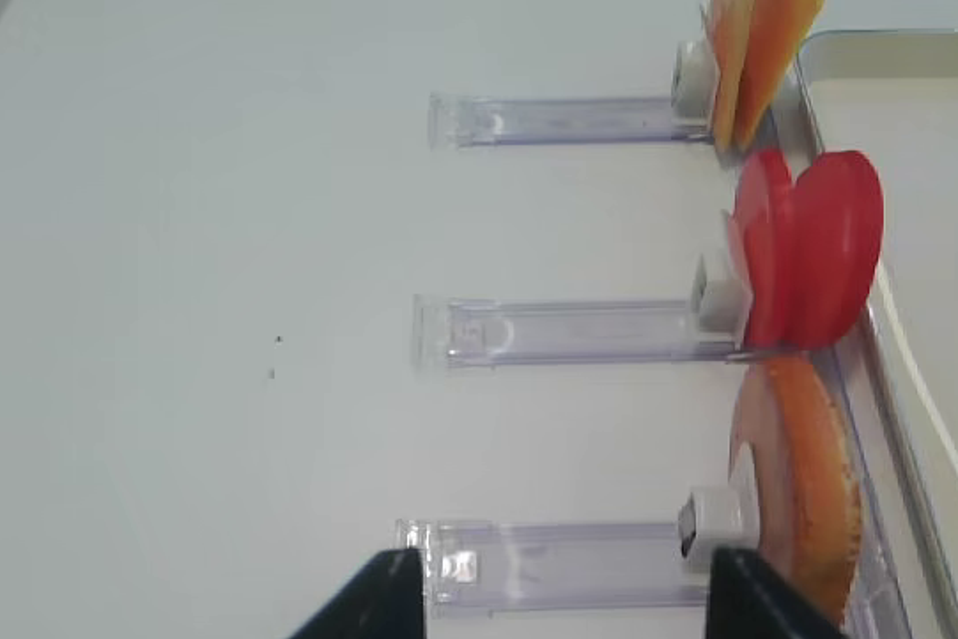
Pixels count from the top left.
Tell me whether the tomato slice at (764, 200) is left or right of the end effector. Right
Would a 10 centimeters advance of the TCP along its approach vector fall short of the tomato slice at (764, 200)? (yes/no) Yes
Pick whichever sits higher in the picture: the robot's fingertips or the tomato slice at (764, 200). The tomato slice at (764, 200)
